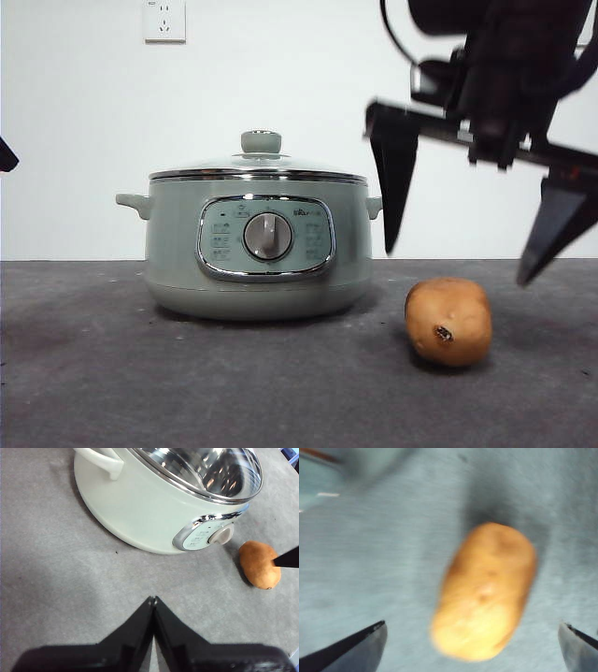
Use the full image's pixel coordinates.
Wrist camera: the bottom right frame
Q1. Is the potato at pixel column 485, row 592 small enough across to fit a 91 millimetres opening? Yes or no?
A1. yes

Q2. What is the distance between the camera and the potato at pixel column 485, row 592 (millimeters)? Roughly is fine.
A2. roughly 148 millimetres

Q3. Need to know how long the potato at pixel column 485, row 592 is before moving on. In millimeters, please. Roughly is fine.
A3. roughly 90 millimetres

